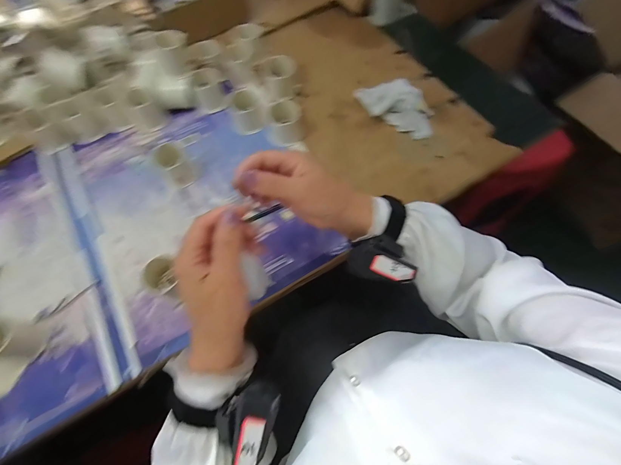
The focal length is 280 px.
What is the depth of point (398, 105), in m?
0.458
